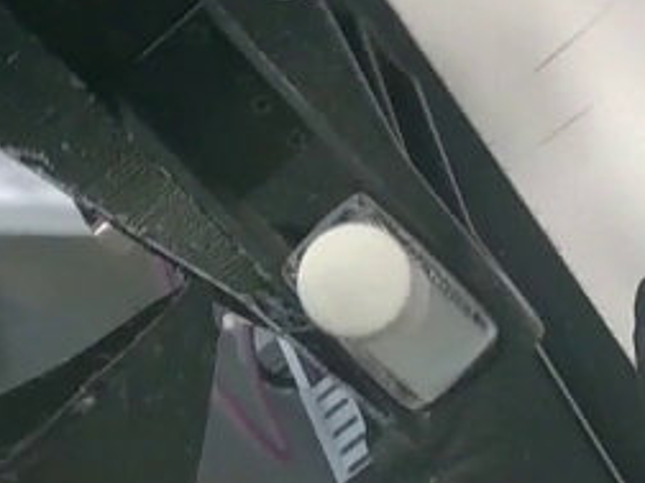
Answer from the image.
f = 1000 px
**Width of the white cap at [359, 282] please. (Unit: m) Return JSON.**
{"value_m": 0.018}

